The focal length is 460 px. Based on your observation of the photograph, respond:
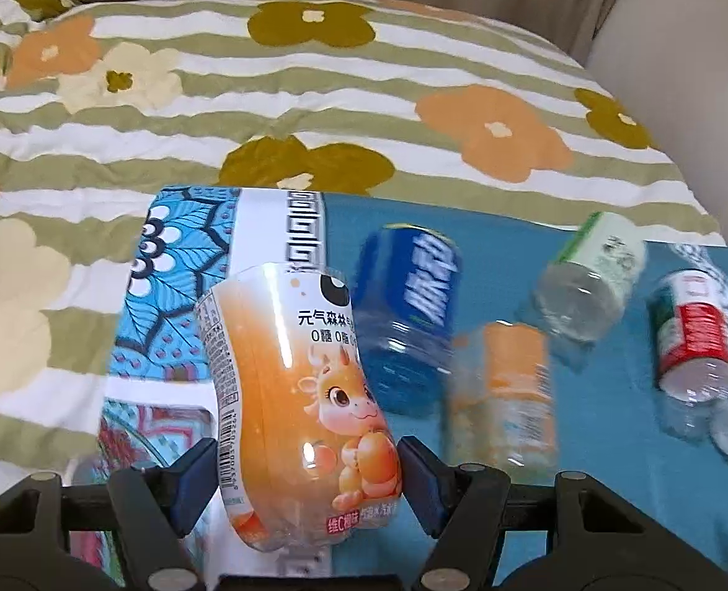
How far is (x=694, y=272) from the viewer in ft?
1.004

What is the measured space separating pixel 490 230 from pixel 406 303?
16.4 centimetres

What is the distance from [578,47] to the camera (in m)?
1.193

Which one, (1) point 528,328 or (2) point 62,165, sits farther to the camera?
(2) point 62,165

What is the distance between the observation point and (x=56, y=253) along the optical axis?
0.483 m

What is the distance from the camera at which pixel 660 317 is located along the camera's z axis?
0.318 m

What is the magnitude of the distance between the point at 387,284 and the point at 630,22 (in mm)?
1348

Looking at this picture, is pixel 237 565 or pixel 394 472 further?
pixel 237 565

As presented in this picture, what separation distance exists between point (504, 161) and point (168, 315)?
2.019ft

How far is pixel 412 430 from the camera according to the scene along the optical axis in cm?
25.2

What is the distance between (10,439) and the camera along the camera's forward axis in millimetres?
372

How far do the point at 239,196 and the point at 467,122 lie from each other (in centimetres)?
55.2

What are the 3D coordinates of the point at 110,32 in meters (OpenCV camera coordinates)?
(-0.510, -0.580, 0.759)

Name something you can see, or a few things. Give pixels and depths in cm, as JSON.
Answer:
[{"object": "orange cartoon-dragon cup", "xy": [301, 402], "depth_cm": 12.4}, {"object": "striped flower quilt", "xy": [257, 80], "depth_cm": 73.1}]

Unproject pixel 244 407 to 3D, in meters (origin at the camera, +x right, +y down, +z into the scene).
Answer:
(-0.034, 0.032, 0.125)

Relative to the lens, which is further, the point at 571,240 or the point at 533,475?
the point at 571,240

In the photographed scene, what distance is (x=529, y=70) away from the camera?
929mm

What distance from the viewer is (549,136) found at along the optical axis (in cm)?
78.2
